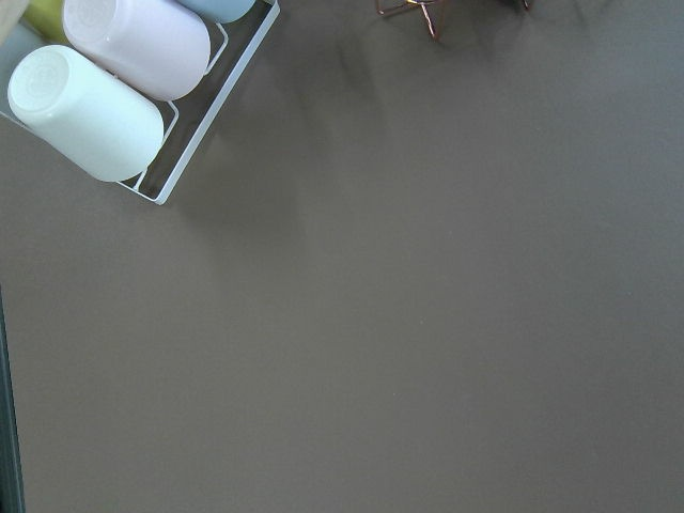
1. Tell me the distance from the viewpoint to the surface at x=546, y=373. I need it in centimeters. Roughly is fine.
41
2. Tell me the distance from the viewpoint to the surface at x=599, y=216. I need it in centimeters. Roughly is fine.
43
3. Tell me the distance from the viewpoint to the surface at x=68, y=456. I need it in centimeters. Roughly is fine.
44
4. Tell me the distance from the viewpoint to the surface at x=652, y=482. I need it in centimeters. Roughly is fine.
39
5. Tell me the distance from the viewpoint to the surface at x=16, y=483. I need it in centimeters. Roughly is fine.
44
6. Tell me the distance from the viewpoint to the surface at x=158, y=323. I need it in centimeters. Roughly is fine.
45
